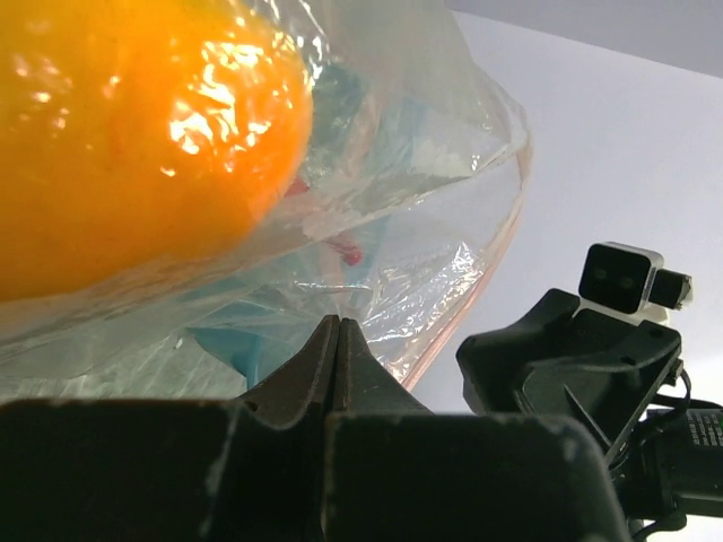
Check whether the point at (530, 385) lies at a greater depth than the point at (489, 340). Answer yes or no.

no

For this image, is the point at (623, 182) less than 55 centimetres away from the camera? Answer yes or no.

no

Does the point at (567, 168) appear closer to the camera than the point at (653, 445) in this picture? Answer yes or no.

no

Quick one: depth of the point at (705, 85)?

73 centimetres

Can you tell how far the point at (533, 238) is from the camera?

76 centimetres

Give me the direct distance from the point at (653, 445) to the point at (567, 168).

58 centimetres

